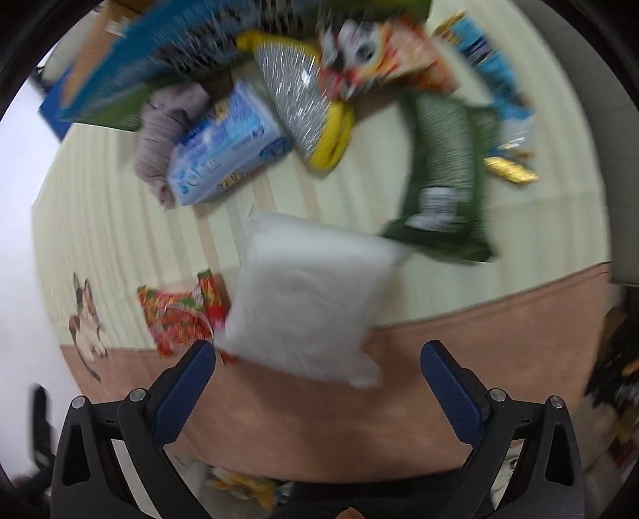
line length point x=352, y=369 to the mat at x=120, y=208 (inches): 12.5
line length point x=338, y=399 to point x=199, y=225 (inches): 8.4
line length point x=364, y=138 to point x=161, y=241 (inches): 8.6
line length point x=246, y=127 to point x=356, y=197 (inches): 3.8
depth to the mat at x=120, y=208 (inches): 8.8
